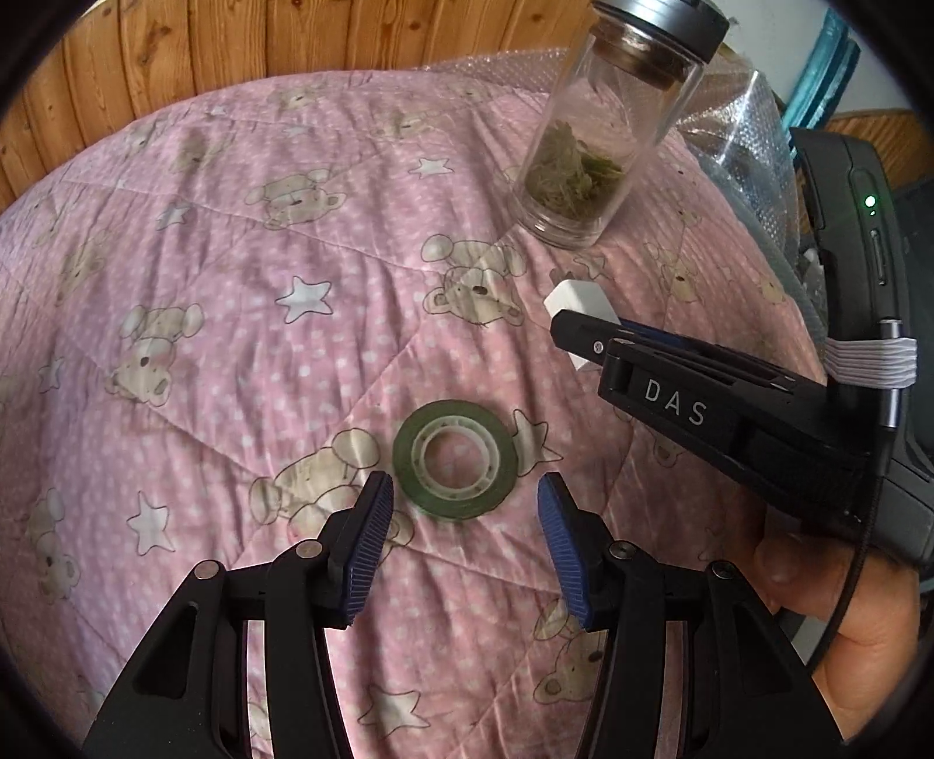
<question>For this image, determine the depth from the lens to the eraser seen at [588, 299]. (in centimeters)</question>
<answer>16.8 cm.</answer>
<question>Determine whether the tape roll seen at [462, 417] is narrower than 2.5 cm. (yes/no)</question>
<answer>No.</answer>
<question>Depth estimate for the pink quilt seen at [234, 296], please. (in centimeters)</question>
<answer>15.0 cm.</answer>
